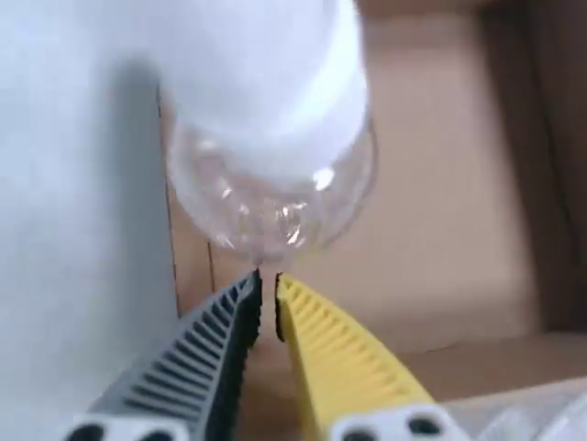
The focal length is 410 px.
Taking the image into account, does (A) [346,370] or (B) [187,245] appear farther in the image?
(B) [187,245]

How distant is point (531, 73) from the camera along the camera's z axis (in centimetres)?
19.0

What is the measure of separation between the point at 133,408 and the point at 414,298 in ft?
0.394

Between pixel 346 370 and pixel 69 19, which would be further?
pixel 69 19

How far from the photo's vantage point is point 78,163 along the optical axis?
0.550 ft

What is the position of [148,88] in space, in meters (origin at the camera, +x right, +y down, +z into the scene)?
(-0.062, -0.056, 0.176)

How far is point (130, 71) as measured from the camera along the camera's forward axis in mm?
177

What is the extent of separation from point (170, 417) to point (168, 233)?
0.321 ft

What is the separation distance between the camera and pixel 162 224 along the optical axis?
0.166m

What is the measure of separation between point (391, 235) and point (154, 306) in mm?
99

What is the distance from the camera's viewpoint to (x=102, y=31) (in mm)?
179

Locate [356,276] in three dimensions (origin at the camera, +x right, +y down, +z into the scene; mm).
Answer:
(25, 22, 169)

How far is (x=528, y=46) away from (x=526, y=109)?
29mm

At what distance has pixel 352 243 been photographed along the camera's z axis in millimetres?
171

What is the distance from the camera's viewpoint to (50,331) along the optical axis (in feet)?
0.511

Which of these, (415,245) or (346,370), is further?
(415,245)

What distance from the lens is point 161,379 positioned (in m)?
0.087

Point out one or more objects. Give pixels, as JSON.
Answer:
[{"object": "clear bottle", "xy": [276, 197]}]
